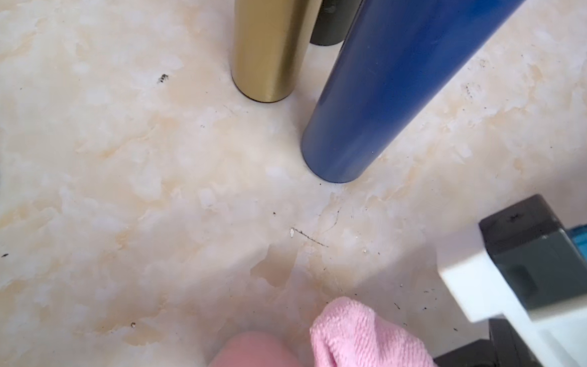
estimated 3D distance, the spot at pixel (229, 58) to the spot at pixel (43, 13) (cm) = 18.1
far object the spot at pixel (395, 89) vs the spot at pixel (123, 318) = spot at pixel (123, 318)
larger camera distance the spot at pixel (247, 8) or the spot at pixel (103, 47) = spot at pixel (103, 47)
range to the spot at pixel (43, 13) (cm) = 30.8
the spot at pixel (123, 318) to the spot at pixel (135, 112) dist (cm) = 16.7
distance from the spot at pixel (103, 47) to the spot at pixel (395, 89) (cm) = 27.1
